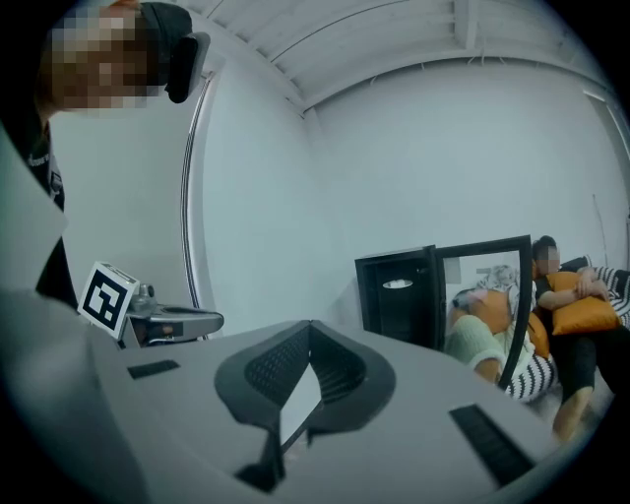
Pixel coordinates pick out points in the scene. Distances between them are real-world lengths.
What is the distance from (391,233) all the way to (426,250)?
0.515 meters

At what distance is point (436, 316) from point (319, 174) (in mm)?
1408

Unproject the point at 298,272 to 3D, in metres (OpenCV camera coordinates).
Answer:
(-0.099, 0.132, 0.877)

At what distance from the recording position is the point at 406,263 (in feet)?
2.273

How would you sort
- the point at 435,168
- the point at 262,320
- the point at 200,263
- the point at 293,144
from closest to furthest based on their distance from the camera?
1. the point at 200,263
2. the point at 262,320
3. the point at 435,168
4. the point at 293,144

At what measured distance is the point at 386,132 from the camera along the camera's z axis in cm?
100.0

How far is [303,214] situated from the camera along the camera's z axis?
1038mm

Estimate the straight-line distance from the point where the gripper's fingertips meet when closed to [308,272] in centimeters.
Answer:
86.3

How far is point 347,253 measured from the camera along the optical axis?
4.131ft

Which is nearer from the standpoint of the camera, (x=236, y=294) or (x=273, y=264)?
(x=236, y=294)

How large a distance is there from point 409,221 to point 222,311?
1.241 meters

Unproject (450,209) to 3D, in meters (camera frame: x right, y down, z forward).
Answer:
(0.954, -0.289, 0.818)

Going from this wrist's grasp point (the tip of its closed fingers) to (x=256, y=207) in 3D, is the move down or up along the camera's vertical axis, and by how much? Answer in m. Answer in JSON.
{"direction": "up", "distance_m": 0.264}

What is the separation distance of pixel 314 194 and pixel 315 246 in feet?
1.548

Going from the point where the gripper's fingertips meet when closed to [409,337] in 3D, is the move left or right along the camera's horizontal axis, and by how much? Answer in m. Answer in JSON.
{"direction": "right", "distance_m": 0.632}

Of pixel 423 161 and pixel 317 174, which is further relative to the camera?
pixel 317 174

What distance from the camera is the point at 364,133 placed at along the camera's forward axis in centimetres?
110.4

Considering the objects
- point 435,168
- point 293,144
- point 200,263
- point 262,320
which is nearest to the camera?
point 200,263

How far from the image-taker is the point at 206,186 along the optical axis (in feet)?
1.582

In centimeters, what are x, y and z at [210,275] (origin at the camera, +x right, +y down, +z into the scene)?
(-37.0, 8.8, 45.6)

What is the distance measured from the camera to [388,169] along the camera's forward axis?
1038mm

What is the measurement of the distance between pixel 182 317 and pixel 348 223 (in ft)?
4.036

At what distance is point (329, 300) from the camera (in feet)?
3.691

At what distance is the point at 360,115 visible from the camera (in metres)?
1.096

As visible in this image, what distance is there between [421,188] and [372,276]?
0.776 meters

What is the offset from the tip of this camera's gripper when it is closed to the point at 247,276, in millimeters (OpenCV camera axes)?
(-276, 56, 479)
